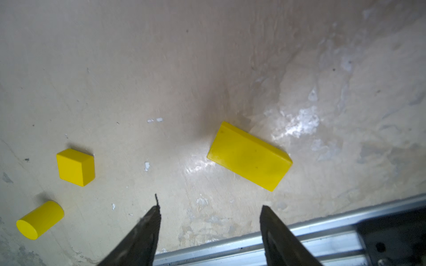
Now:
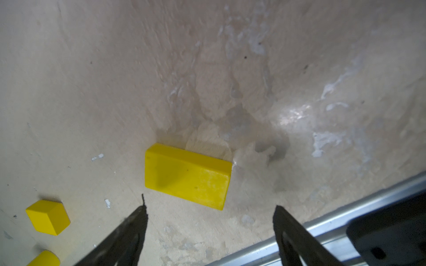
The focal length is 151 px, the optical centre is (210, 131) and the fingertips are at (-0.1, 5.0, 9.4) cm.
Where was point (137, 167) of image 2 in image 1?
[194, 138]
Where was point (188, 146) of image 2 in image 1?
[253, 131]
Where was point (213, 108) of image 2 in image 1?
[289, 103]
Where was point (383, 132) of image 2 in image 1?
[415, 156]
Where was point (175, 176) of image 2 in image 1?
[241, 153]
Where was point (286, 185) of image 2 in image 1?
[325, 182]
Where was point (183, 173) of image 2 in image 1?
[250, 153]
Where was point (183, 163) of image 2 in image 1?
[253, 144]
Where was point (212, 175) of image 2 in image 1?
[277, 159]
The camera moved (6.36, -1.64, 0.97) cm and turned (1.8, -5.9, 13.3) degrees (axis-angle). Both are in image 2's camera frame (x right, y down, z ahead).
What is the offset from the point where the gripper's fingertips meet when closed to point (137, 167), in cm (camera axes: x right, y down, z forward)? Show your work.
Same point in image 1: (194, 138)
Lens distortion: small
Without the rotation = (194, 138) rotated by (-1.8, 5.9, -13.3) degrees = (212, 144)
Shift in x = 212 - 137 = 75 px
Pixels from centre = 212 - 210 = 2 px
Depth = (focal length · move right - pixels from centre · move ahead) / shift = (151 · 6.36 - 2 · 0.97) / 75 = (960.36 - 1.94) / 75 = 958.42 / 75 = 12.8 cm
Right of the camera ≈ -6.2 cm
Down from the camera ≈ 2.9 cm
From the fingertips = (right, down, depth) - fingertips = (-6.2, 2.9, 12.8) - (-0.1, 5.0, 9.4) = (-6.1, -2.1, 3.4) cm
Is that point where the fingertips would close? no
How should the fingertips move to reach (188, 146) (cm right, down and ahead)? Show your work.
Same point in image 1: (253, 131)
Lens distortion: small
Without the rotation = (253, 131) rotated by (-1.8, 5.9, -13.3) degrees = (270, 124)
Shift in x = 270 - 188 = 82 px
Pixels from centre = 270 - 210 = 60 px
Depth = (focal length · move right - pixels from centre · move ahead) / shift = (151 · 6.36 - 60 · 0.97) / 82 = (960.36 - 58.2) / 82 = 902.16 / 82 = 11.0 cm
Right of the camera = (x - centre x) · depth / focal length = (188 - 210) · 11.0 / 151 = -1.6 cm
Down from the camera = (y - centre y) · depth / focal length = (146 - 131) · 11.0 / 151 = 1.1 cm
From the fingertips = (right, down, depth) - fingertips = (-1.6, 1.1, 11.0) - (-0.1, 5.0, 9.4) = (-1.5, -3.9, 1.6) cm
Is that point where the fingertips would close? no
